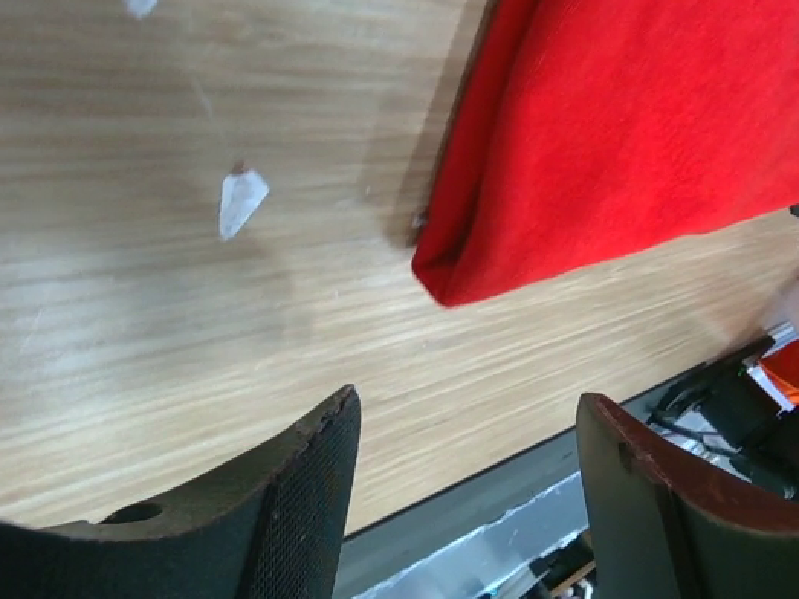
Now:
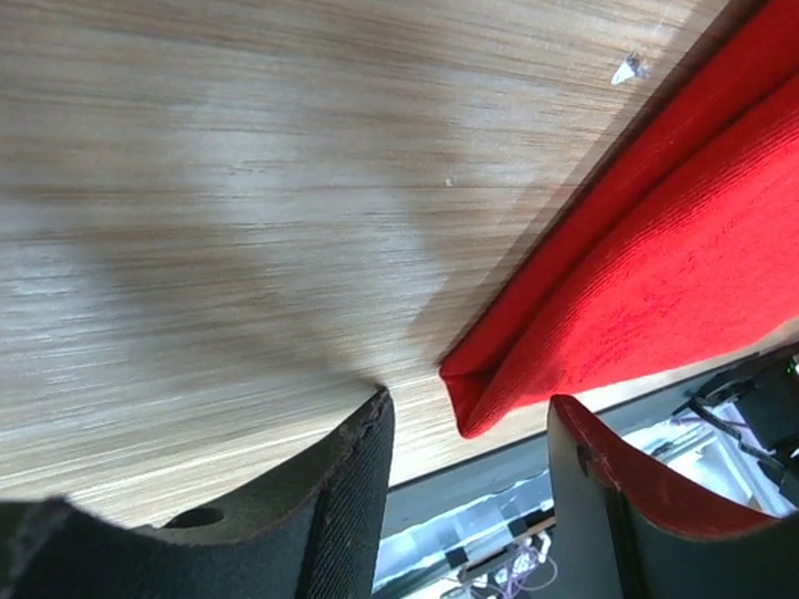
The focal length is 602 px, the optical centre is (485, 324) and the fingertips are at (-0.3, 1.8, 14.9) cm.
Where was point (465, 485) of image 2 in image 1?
[454, 513]
